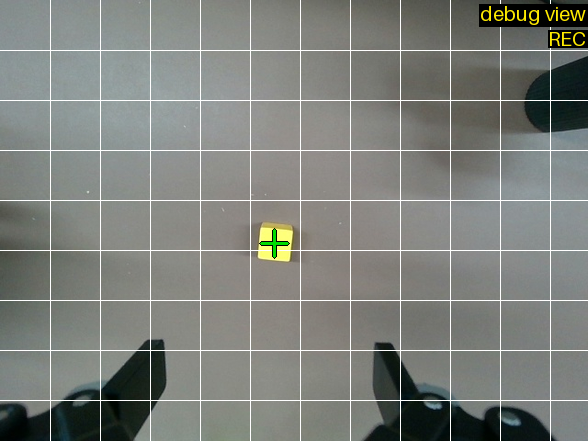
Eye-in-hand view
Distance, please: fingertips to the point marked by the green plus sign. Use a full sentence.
Right now, the point marked by the green plus sign is 386 mm from the gripper tips.
